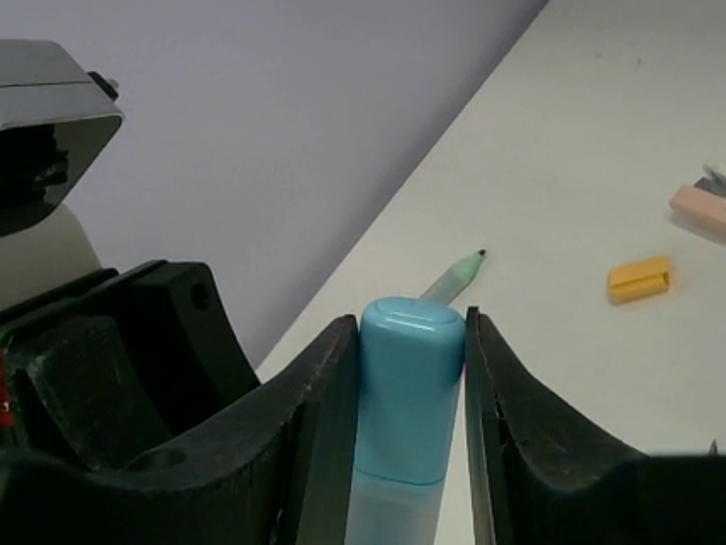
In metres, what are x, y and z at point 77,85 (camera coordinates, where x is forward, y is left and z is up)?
(0.152, 0.062, 0.041)

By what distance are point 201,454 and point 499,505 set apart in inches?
1.39

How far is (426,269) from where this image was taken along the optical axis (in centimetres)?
59.9

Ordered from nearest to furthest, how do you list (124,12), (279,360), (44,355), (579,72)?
(44,355)
(124,12)
(579,72)
(279,360)

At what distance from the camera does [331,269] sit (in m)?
0.73

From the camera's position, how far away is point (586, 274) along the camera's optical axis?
1.554ft

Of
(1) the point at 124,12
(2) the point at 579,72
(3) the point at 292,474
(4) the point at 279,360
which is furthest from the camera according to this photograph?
(4) the point at 279,360

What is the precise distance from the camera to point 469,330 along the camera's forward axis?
13.5 cm

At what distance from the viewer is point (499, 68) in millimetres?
704

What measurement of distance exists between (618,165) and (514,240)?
0.10 metres

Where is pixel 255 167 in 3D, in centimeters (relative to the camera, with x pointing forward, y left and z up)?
(65.7, 10.2, 10.2)

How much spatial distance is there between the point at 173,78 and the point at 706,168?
1.453ft

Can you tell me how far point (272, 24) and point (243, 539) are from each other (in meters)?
0.62

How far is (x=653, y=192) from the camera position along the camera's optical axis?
0.47 m

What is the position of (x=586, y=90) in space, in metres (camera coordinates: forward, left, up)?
(0.588, -0.203, 0.166)

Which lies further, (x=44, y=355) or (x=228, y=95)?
(x=228, y=95)

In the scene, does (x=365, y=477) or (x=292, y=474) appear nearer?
(x=292, y=474)

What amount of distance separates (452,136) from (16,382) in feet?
1.96

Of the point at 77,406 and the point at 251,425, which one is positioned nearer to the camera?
the point at 251,425

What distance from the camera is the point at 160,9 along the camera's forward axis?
0.58m

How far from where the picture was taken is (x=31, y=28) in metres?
0.54

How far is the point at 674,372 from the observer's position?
38.8 cm

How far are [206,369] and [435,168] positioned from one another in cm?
53.0
